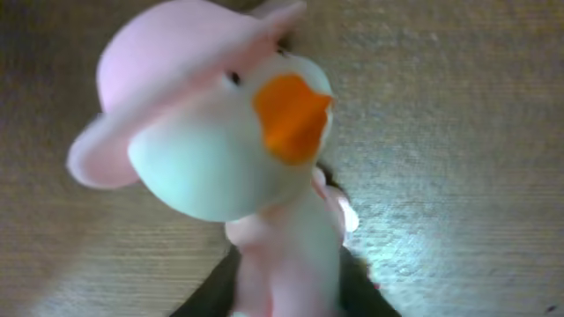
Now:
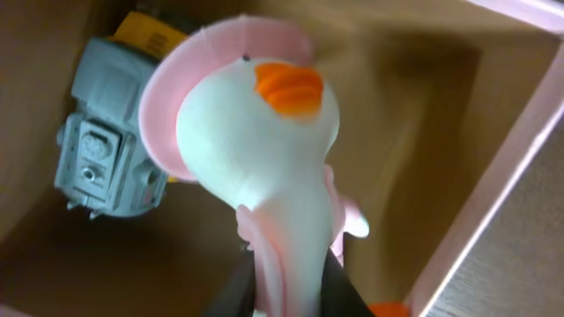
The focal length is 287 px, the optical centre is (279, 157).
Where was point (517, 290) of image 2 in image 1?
[175, 269]
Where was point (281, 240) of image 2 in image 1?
moved
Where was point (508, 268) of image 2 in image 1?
[136, 244]
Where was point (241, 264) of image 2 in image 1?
on the gripper
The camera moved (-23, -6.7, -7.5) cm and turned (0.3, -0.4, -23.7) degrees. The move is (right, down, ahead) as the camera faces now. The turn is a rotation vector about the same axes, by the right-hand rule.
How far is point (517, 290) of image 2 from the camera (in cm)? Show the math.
In image 1: (175, 269)
Lens distortion: small
Corrected for the turn = (175, 269) rotated by (-0.3, 0.4, 23.7) degrees = (141, 220)
Disparity in x = 141 - 517 = -376 px
Pixels from centre = 141 - 279 = -138 px
Depth = (focal length * move right - pixels from centre * move ahead) / disparity = (287 * (-23) - (-138) * (-7.5)) / (-376) = (-6601 - 1035) / (-376) = -7636 / (-376) = 20.3 cm
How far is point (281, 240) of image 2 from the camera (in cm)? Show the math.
In image 1: it moved, so can't triangulate
Estimated depth ~ 7.5 cm
